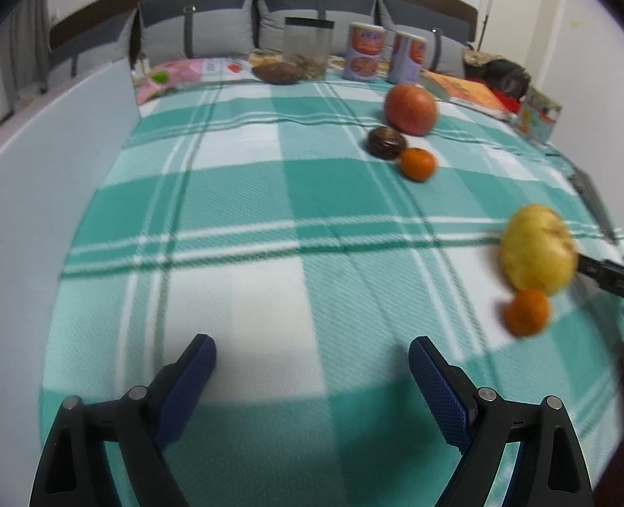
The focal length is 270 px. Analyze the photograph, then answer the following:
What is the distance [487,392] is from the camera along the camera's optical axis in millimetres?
65

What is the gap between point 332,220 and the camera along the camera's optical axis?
0.562 ft

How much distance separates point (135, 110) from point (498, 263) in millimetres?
424

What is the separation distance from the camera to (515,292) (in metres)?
0.15

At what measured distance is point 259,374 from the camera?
0.11 m

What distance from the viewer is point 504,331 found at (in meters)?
0.13

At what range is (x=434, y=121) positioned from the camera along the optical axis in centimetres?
25.9

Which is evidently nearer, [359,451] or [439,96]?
[359,451]

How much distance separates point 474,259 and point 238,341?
0.525ft

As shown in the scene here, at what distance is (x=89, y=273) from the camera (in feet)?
0.43

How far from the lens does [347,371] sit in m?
0.11

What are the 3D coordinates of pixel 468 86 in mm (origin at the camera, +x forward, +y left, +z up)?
(467, -376, 410)

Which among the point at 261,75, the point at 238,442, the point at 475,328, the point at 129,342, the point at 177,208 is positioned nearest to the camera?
the point at 238,442

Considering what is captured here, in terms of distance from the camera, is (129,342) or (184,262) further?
(184,262)

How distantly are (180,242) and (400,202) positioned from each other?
0.513ft

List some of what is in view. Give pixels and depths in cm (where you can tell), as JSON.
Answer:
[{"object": "dark brown fruit", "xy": [386, 142], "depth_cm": 21.7}, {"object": "yellow pear", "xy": [538, 250], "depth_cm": 12.0}, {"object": "white board", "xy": [35, 205]}, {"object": "small orange", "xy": [527, 312], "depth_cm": 11.4}, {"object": "red apple", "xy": [411, 109], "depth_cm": 24.9}]

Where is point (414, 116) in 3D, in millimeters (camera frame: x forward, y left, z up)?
(253, -114, 153)

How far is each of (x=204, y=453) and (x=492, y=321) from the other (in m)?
0.17
